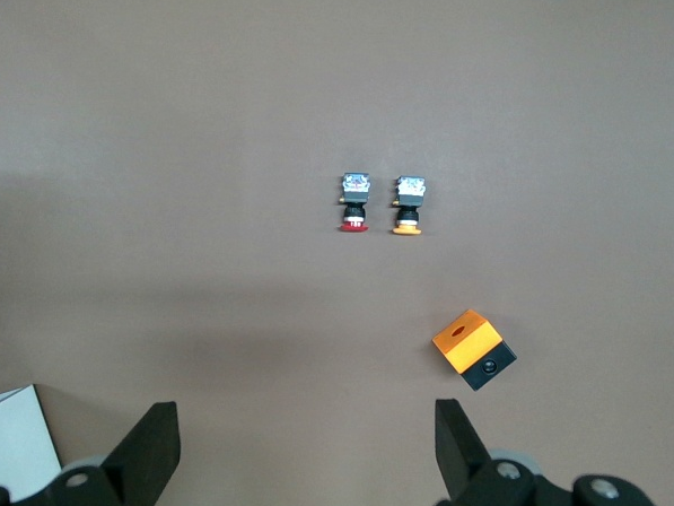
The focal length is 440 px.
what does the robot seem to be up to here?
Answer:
it looks like the open gripper is getting ready to pick up one of the small items on the surface, though it's not clear which.
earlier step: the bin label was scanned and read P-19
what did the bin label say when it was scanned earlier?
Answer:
it read P-19
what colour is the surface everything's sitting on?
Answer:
it's a greyish beige.
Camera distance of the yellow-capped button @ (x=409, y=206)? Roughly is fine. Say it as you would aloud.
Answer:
Fifty-nine centimetres
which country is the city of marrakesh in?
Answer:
marrakesh is in morocco.
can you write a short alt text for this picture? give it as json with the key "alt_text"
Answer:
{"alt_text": "a top-down view from a gripper of two small switch-like parts and a two-tone block on a plain greyish surface"}
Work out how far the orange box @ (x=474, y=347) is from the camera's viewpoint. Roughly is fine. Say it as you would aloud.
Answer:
Fifty-six centimetres
